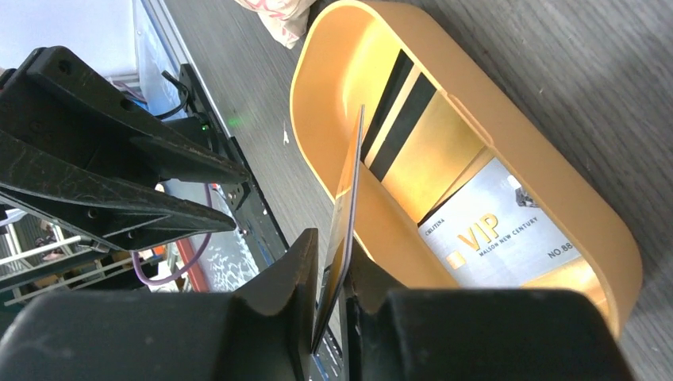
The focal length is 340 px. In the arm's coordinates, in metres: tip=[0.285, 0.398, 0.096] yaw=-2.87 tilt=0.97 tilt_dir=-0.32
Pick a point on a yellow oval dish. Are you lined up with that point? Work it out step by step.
Yellow oval dish: at (377, 45)
Where the gripper would land, going straight down: (425, 195)
Error right in the picture ≈ -0.041 m
Error up in the picture ≈ 0.078 m
Picture right, in the arm's axes = (cos(yaw), sin(yaw)) = (cos(-2.87), sin(-2.87)) = (-0.963, -0.268)
Picture up, in the arm's axes = (-sin(yaw), cos(yaw)) = (0.268, -0.963)
Move = error right × picture right + error up × picture up = -0.041 × (-0.963, -0.268) + 0.078 × (0.268, -0.963) = (0.060, -0.064) m
New position = tip + move = (0.285, 0.398) + (0.060, -0.064) = (0.345, 0.334) m
Distance to move = √(0.060² + (-0.064)²) = 0.088 m
Lined up (within 0.02 m)? 0.088 ≥ 0.02, so no
